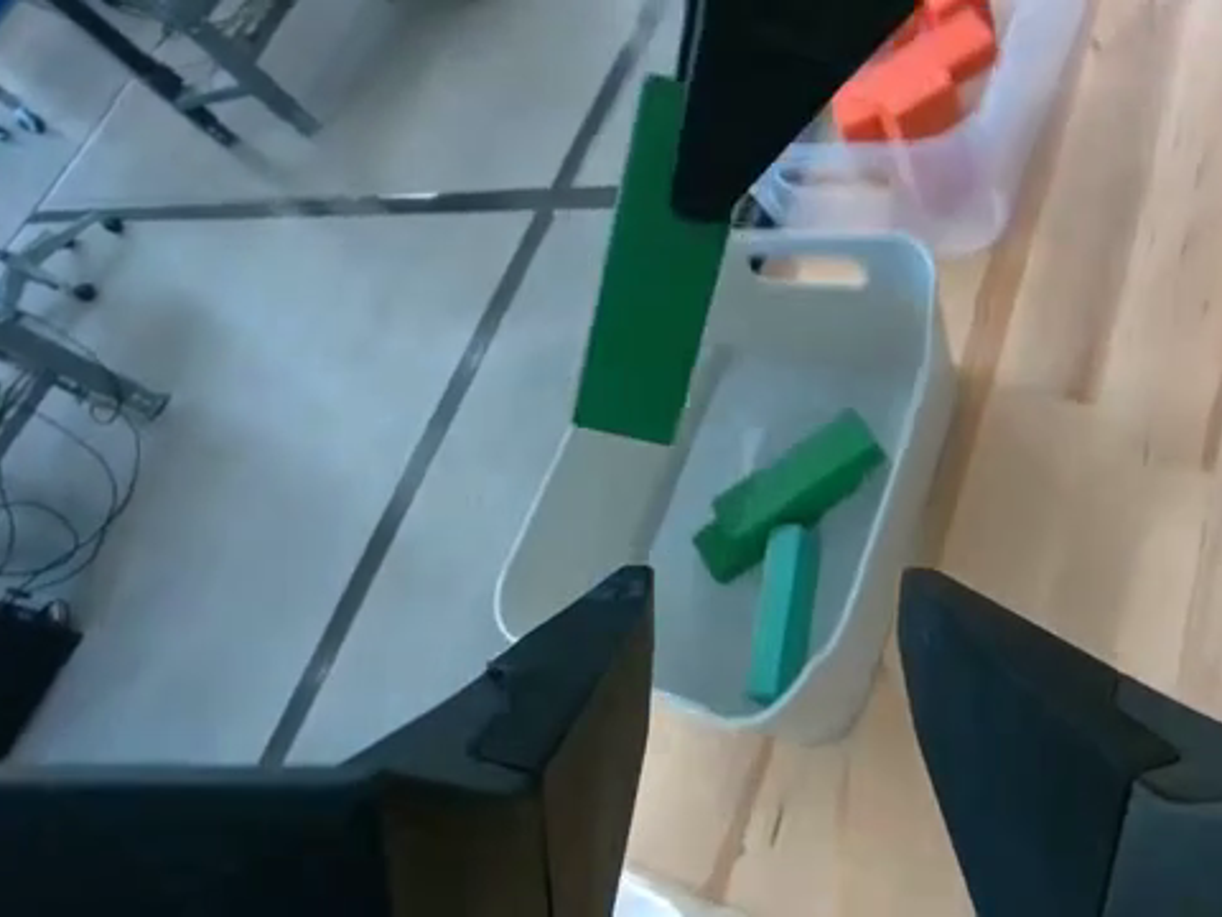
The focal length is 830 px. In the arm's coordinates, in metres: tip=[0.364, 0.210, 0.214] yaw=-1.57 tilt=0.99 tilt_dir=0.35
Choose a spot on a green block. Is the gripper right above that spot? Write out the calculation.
Green block: at (663, 266)
Spot straight below the gripper: (1057, 826)
Error right in the picture ≈ -0.029 m
Error up in the picture ≈ 0.086 m
Picture right, in the arm's axes = (cos(yaw), sin(yaw)) = (cos(-1.57), sin(-1.57)) = (0.001, -1.000)
Picture up, in the arm's axes = (-sin(yaw), cos(yaw)) = (1.000, 0.001)
Move = error right × picture right + error up × picture up = -0.029 × (0.001, -1.000) + 0.086 × (1.000, 0.001) = (0.086, 0.029) m
Goal = tip + move = (0.364, 0.210) + (0.086, 0.029) = (0.450, 0.239) m
Distance to move = √(0.086² + 0.029²) = 0.091 m
Lined up (within 0.02 m)? 0.091 ≥ 0.02, so no
